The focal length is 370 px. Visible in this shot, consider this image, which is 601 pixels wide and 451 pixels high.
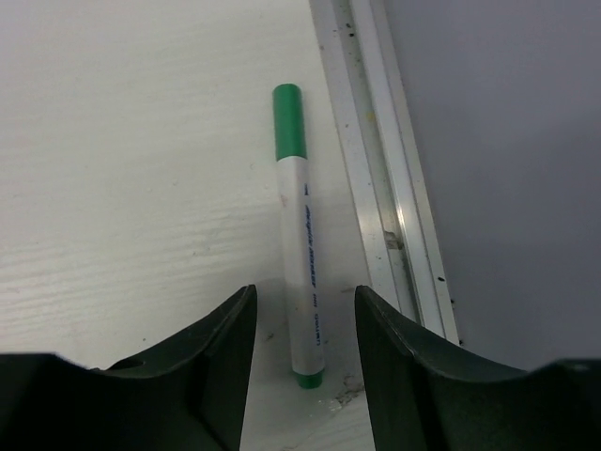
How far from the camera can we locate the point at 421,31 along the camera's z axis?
169mm

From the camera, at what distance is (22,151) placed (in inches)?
5.93

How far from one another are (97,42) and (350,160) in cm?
12.1

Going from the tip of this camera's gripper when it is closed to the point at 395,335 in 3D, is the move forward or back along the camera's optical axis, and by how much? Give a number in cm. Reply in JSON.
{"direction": "back", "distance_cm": 5.8}

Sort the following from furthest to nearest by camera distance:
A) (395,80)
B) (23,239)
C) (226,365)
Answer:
(395,80) > (23,239) > (226,365)

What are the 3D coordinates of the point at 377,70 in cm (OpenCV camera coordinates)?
(3.3, -7.7, 17.6)

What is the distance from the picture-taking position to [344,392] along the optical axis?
160 millimetres

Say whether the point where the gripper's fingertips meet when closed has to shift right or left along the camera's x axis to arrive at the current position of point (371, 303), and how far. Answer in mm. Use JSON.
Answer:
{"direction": "right", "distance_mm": 21}

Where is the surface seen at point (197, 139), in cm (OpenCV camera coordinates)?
(-4.7, -3.9, 15.8)

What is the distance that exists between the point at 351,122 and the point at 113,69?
0.11 metres

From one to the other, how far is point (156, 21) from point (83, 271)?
0.366ft

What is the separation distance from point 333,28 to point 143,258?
0.14 meters

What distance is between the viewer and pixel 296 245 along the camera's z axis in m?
0.15

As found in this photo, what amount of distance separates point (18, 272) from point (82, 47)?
9.8 centimetres

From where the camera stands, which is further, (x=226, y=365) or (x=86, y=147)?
(x=86, y=147)

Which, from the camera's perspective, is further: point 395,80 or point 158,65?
point 395,80

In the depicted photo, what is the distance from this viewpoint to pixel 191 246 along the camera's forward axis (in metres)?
0.16

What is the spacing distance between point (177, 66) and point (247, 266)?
92mm

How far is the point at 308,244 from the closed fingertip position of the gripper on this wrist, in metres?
0.01

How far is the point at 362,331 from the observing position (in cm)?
12.3

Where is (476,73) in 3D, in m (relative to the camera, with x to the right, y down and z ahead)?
(0.066, -0.062, 0.144)

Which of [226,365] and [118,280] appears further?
[118,280]

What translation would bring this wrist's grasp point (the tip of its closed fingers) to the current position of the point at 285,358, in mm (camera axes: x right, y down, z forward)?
(-8, 36, 8)

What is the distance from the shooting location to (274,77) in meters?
0.16

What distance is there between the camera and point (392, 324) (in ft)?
0.32

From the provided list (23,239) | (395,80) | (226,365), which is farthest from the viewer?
(395,80)

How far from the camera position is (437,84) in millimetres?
165
